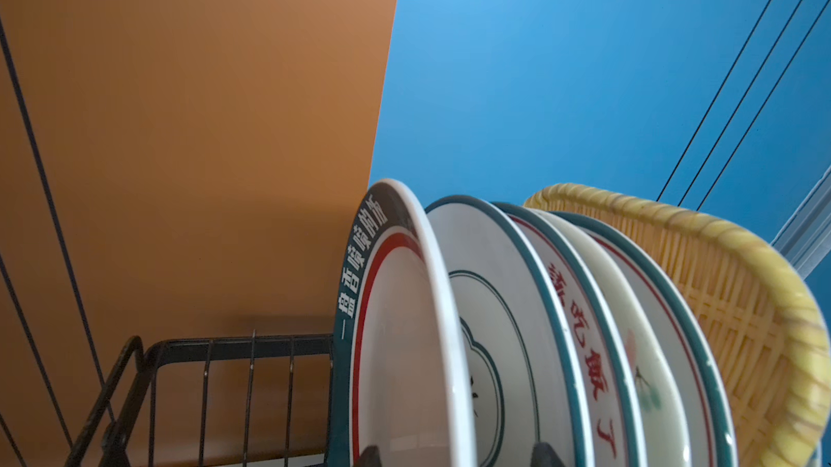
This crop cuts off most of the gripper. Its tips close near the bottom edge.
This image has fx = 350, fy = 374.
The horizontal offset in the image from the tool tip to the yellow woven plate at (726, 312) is 0.111m to the right.
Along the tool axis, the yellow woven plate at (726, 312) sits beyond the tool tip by 0.061m.
